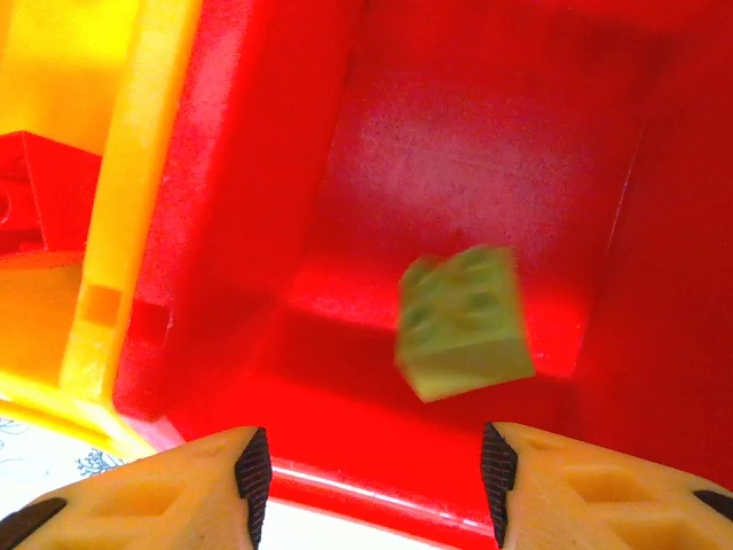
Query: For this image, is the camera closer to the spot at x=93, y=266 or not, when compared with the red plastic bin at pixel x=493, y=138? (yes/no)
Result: Yes
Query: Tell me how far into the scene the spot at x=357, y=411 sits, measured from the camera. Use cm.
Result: ~14.4 centimeters
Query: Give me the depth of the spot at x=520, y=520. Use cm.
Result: ~7.3 centimeters
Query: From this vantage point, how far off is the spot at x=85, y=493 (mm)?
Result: ~64 millimeters
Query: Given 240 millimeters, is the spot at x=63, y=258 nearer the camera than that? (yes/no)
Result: Yes
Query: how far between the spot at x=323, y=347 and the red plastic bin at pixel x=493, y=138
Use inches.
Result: ~3.5 inches
